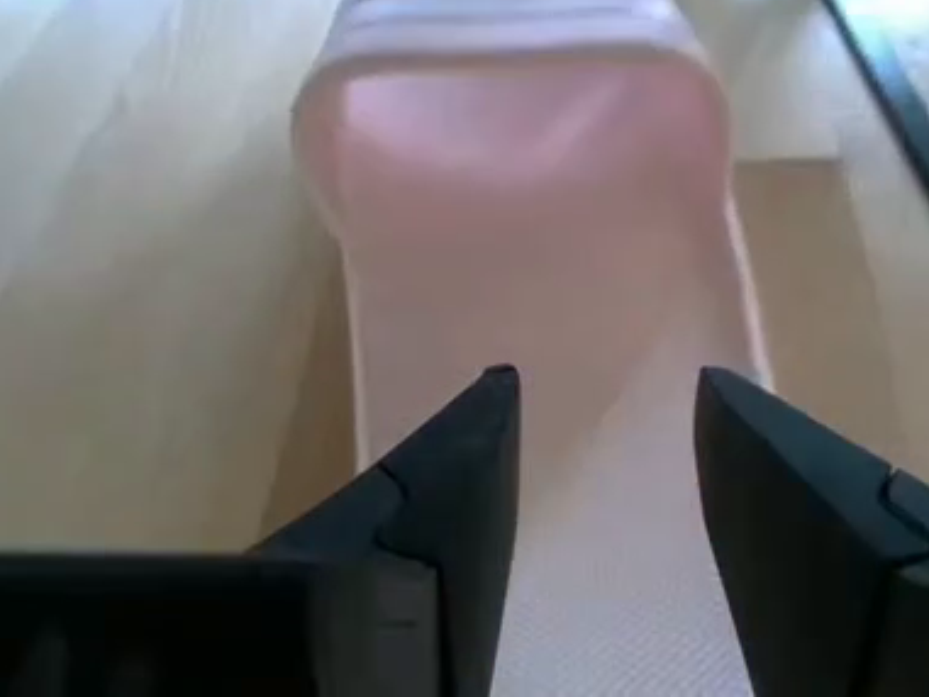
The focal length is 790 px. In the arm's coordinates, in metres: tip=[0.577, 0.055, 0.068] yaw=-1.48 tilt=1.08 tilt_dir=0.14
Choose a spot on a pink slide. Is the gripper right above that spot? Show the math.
Pink slide: at (564, 257)
Spot straight below the gripper: (624, 577)
Error right in the image ≈ -0.009 m
Error up in the image ≈ 0.078 m
Image right, in the arm's axes = (cos(yaw), sin(yaw)) = (cos(-1.48), sin(-1.48)) = (0.091, -0.996)
Image up, in the arm's axes = (-sin(yaw), cos(yaw)) = (0.996, 0.091)
Move = error right × image right + error up × image up = -0.009 × (0.091, -0.996) + 0.078 × (0.996, 0.091) = (0.077, 0.016) m
Target = tip + move = (0.577, 0.055) + (0.077, 0.016) = (0.654, 0.071) m
Distance to move = √(0.077² + 0.016²) = 0.079 m
Lined up (within 0.02 m)? 0.079 ≥ 0.02, so no
